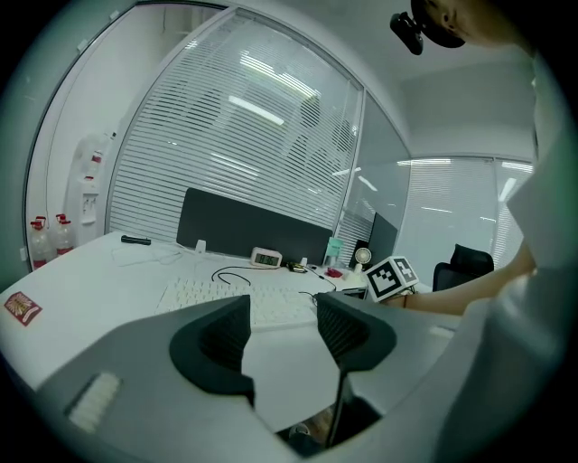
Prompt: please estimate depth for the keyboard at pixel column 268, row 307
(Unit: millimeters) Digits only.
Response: 304

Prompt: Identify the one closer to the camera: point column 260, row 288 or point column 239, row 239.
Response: point column 260, row 288

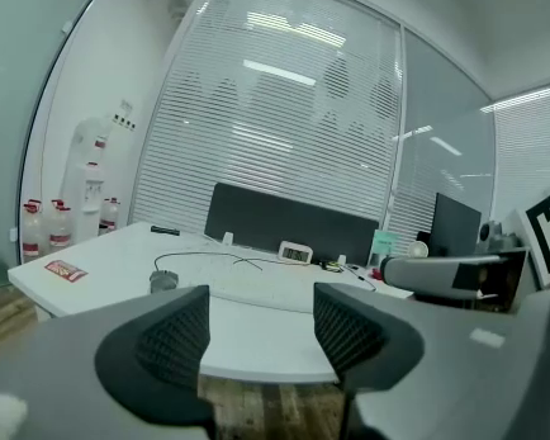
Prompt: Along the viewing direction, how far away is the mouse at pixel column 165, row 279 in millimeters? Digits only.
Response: 365

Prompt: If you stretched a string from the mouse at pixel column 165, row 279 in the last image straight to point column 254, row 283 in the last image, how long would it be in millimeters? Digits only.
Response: 235

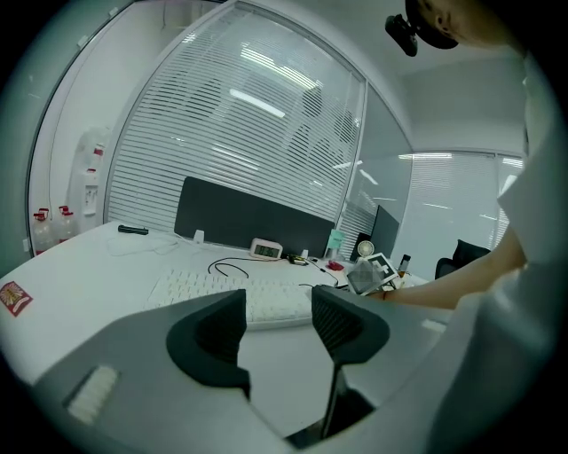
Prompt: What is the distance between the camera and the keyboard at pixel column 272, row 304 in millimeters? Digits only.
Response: 274

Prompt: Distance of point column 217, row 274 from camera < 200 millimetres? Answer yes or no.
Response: No

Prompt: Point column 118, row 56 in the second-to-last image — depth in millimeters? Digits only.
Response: 1249

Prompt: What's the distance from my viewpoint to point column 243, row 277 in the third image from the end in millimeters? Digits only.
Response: 457

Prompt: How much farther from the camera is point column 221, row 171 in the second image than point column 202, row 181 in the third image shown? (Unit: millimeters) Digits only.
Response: 348

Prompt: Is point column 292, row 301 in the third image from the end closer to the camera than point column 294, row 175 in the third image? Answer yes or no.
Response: Yes

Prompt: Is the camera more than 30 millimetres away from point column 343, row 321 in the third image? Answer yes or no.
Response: Yes

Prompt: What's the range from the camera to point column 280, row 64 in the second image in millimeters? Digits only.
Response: 767

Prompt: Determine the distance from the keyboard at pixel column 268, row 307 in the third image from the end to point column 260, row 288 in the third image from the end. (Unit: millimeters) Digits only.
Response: 66

